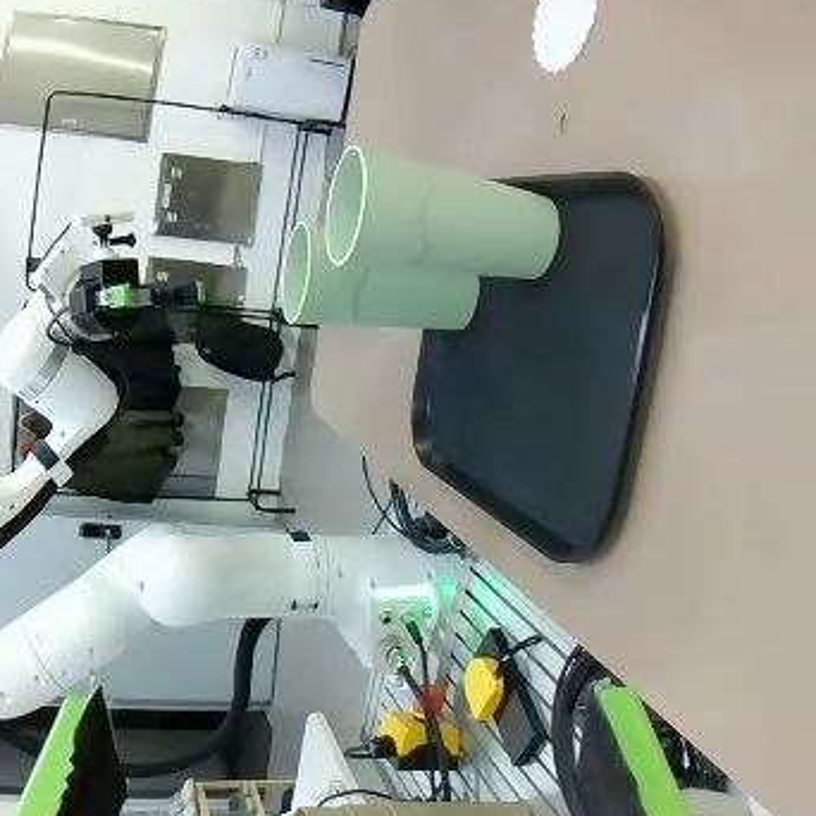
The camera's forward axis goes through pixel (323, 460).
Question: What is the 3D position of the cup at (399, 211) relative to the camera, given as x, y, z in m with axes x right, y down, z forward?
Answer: (0.048, -0.175, 0.562)

